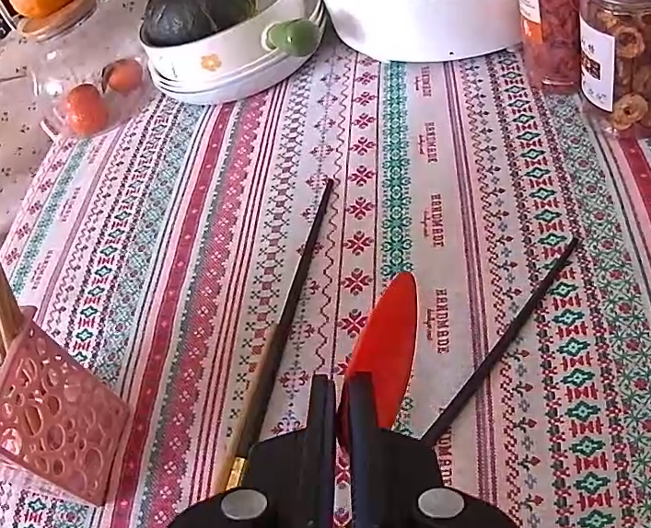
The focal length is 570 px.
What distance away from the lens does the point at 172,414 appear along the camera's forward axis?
0.311 metres

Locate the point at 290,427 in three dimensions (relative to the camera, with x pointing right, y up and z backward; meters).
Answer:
(-0.018, -0.085, -0.287)

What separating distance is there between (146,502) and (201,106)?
355 mm

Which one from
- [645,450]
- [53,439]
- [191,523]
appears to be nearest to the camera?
[191,523]

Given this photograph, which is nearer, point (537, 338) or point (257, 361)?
point (537, 338)

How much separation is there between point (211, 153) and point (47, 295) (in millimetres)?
175

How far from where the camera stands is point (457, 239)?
1.082ft

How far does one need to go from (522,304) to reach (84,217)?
1.160 ft

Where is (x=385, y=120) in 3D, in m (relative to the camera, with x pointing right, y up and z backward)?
(0.044, 0.108, -0.413)

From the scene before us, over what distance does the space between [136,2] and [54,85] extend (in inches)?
4.60

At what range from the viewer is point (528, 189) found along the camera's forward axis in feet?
1.103

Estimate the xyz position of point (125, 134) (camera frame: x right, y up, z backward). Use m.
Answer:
(-0.191, 0.123, -0.509)

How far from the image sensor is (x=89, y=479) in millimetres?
280

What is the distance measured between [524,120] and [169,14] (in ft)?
0.987

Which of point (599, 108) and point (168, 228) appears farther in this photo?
point (168, 228)

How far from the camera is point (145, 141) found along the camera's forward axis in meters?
0.492

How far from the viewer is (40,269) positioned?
0.427 m

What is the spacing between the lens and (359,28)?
430 millimetres

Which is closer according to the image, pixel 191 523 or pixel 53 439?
pixel 191 523

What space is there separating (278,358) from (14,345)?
0.470 ft

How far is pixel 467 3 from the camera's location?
37.0 cm

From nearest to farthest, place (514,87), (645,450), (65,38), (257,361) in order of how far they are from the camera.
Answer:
(645,450)
(257,361)
(514,87)
(65,38)

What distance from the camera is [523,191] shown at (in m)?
0.336
